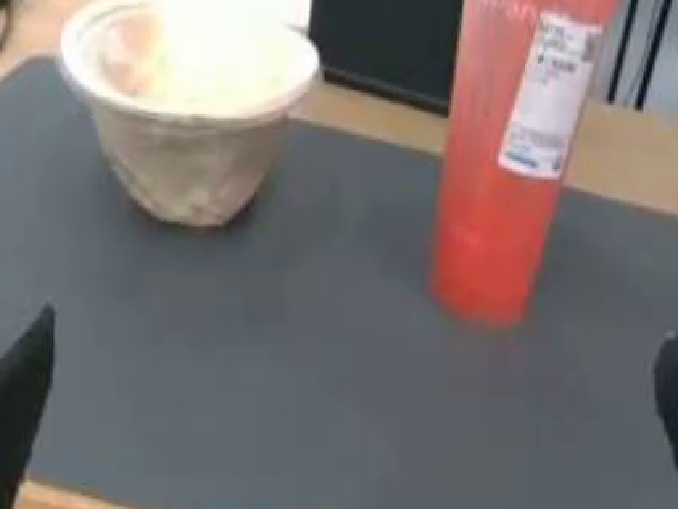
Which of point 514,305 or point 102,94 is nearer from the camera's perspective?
point 102,94

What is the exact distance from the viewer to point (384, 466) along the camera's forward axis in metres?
0.32

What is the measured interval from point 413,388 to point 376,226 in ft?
0.49

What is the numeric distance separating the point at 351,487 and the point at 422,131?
0.41 meters

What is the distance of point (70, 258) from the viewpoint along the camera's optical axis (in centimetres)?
40.0

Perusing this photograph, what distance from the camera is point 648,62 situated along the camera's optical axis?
2436 millimetres

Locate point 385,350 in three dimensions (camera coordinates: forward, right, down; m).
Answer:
(0.389, 0.023, 0.036)

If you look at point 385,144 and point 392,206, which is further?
point 385,144

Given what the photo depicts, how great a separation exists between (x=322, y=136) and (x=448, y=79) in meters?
0.15

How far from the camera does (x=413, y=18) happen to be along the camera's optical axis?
0.71 metres

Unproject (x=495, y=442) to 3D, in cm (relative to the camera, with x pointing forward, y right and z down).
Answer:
(34.8, 6.9, 6.2)

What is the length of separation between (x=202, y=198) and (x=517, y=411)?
187 millimetres

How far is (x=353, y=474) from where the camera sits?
311mm

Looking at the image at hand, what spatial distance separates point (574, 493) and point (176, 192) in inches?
9.14

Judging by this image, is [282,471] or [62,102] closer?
[282,471]

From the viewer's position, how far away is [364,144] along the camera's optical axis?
622mm

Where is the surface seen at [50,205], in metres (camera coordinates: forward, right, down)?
(0.440, -0.162, -0.021)

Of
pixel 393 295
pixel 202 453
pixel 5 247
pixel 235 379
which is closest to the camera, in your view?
pixel 202 453

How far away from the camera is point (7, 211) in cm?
42.6

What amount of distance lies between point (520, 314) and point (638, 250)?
0.524 ft

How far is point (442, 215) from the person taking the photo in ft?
1.42

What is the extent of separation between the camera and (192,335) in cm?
36.6

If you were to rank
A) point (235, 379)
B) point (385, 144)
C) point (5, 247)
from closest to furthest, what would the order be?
point (235, 379) → point (5, 247) → point (385, 144)
